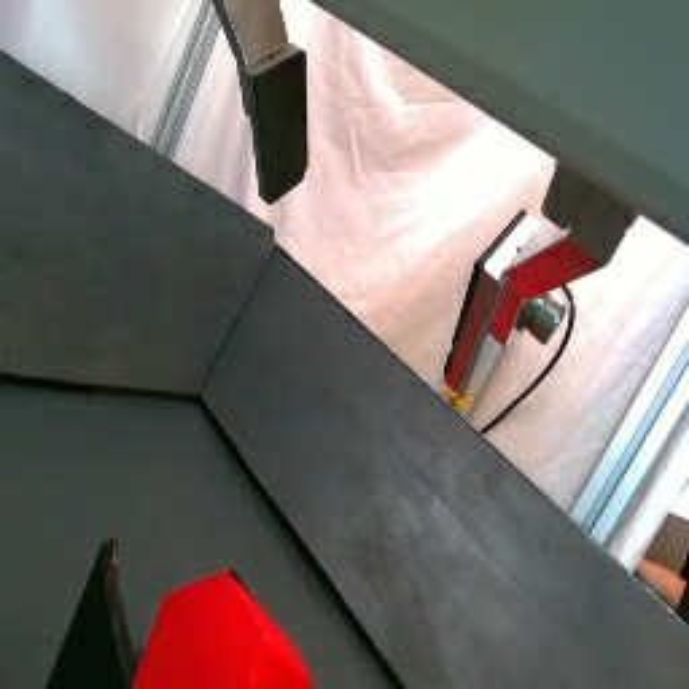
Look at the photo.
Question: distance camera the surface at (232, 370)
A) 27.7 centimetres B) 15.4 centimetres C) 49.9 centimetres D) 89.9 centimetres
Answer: C) 49.9 centimetres

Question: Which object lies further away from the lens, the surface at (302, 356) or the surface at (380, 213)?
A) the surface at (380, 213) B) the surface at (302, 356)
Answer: A) the surface at (380, 213)

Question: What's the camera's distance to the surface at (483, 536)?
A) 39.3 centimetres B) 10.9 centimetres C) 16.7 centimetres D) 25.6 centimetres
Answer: A) 39.3 centimetres

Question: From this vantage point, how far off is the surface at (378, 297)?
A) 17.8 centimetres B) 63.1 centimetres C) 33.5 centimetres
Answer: B) 63.1 centimetres

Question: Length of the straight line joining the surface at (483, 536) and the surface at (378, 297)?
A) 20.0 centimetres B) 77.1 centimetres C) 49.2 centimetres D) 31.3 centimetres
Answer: D) 31.3 centimetres

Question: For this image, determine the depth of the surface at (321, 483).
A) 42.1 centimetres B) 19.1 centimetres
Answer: A) 42.1 centimetres

